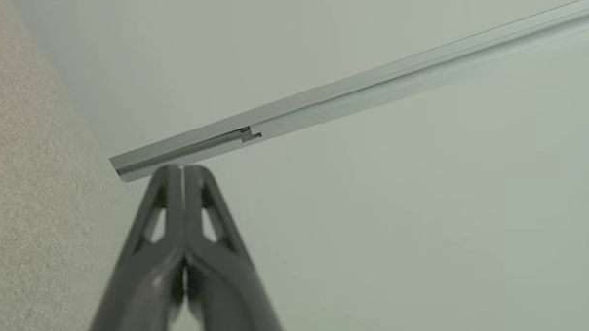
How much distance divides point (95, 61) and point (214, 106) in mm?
203

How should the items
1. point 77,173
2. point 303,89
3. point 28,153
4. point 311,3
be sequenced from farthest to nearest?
point 303,89 → point 311,3 → point 77,173 → point 28,153

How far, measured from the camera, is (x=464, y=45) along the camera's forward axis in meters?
0.81

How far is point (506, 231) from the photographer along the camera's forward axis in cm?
106.9

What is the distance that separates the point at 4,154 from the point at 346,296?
91.9 centimetres

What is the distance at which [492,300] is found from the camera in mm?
1191

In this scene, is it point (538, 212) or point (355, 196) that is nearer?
point (355, 196)

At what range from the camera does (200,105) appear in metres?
0.77

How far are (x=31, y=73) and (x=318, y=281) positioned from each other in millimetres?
811

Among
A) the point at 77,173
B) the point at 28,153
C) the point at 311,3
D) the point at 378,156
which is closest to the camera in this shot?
the point at 28,153

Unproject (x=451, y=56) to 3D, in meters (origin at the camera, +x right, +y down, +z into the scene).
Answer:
(0.244, -0.175, 0.815)

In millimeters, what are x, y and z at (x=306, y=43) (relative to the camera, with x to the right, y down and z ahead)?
(18, -189, 745)

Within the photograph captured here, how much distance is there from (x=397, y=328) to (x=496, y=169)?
44.9 cm

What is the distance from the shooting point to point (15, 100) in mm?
310

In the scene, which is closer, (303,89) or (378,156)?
(303,89)

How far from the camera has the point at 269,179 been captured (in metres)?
0.89

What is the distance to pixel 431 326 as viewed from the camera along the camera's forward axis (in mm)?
1204

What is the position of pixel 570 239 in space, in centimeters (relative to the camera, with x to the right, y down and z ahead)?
(56.2, 15.0, 111.6)

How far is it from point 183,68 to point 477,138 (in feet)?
1.76

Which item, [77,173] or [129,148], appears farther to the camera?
[129,148]

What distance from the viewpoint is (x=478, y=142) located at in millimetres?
930

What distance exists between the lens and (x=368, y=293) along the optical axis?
43.36 inches

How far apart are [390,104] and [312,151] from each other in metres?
0.15
